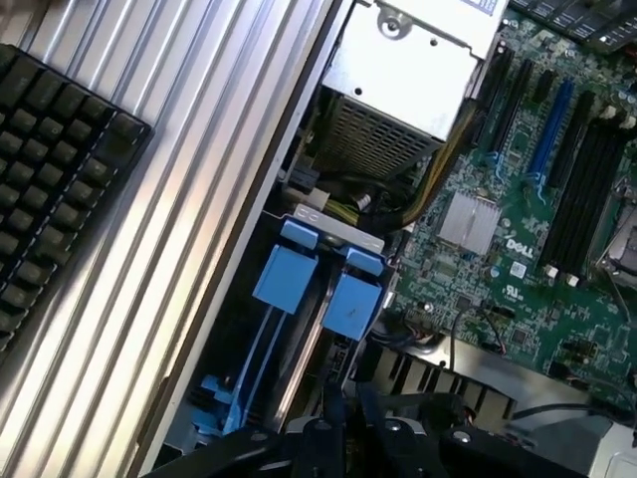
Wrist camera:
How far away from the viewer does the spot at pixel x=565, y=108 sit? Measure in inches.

Around 13.2 in.

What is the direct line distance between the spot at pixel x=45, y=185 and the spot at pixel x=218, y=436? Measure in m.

Around 0.218 m.

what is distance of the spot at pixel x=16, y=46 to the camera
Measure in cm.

The camera is 28.9 cm from the spot at pixel x=16, y=46.

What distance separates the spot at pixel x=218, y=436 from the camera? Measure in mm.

Close to 193 mm.

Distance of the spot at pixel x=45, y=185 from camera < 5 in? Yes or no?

no

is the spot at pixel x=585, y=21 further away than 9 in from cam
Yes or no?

yes

